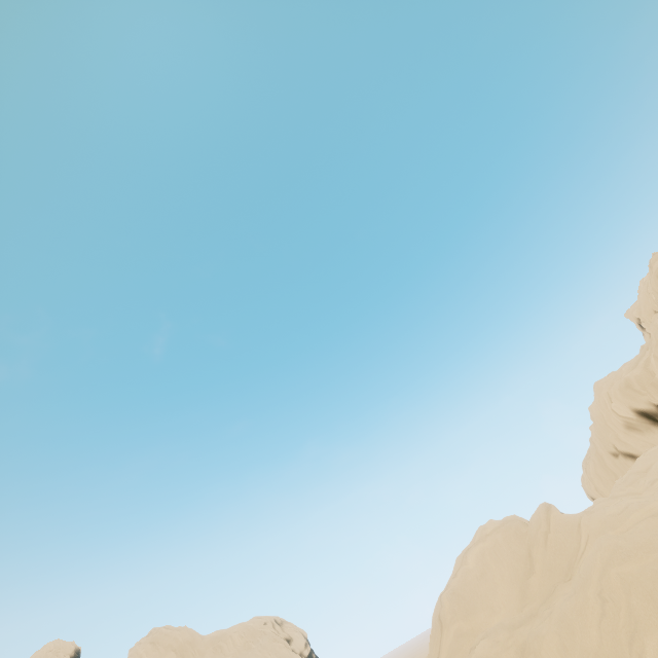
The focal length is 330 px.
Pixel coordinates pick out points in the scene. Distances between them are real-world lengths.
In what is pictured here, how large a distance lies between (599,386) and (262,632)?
69.6 metres

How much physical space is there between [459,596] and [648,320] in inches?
1302

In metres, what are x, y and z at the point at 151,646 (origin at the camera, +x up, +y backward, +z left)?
(-60.28, -62.53, 33.71)

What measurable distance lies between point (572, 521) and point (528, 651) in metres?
5.58

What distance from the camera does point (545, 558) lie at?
15.4 m

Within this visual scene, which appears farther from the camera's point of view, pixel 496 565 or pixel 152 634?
pixel 152 634

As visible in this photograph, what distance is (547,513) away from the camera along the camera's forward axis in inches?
641

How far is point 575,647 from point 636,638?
2562 mm

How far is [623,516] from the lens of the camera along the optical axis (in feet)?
44.4

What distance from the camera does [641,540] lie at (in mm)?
11562

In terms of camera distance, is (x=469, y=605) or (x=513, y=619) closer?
(x=513, y=619)

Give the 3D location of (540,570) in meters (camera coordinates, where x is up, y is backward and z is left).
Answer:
(-11.29, -15.41, -9.89)

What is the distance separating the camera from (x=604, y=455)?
28516mm

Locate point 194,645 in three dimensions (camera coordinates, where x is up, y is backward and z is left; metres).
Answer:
(-59.10, -61.50, 25.08)

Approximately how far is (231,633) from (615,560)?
74980 millimetres

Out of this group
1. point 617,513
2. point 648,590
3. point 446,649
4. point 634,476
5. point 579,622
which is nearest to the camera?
point 648,590

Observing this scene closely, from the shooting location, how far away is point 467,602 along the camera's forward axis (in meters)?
17.2

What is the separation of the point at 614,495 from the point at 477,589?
32.3 ft

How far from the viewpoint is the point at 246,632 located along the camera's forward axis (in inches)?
2403

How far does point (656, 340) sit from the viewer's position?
24609mm

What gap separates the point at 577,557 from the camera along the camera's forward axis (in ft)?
47.0

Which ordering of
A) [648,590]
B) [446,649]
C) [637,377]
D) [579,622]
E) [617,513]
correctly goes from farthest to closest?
1. [637,377]
2. [446,649]
3. [617,513]
4. [579,622]
5. [648,590]

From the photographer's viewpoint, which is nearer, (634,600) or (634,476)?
(634,600)
